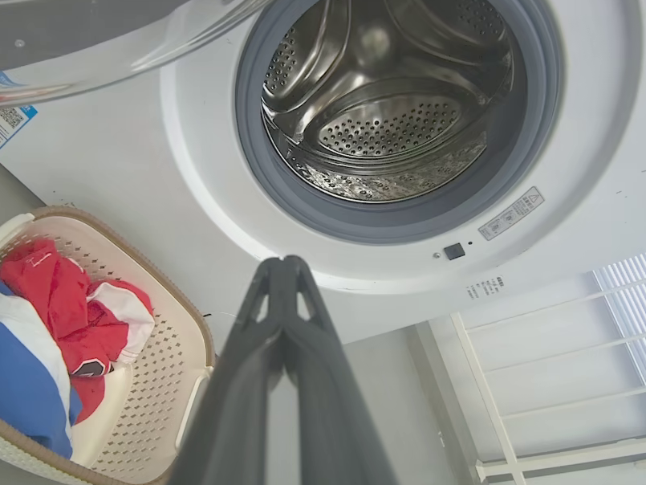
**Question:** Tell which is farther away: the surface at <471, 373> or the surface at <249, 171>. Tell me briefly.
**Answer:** The farther one is the surface at <471, 373>.

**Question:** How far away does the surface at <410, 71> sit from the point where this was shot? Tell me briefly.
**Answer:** Somewhere near 30.0 inches.

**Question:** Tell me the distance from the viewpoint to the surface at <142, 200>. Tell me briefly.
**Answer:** The camera is 19.9 inches from the surface at <142, 200>.

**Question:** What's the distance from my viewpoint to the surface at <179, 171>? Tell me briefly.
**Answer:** Its depth is about 18.6 inches.

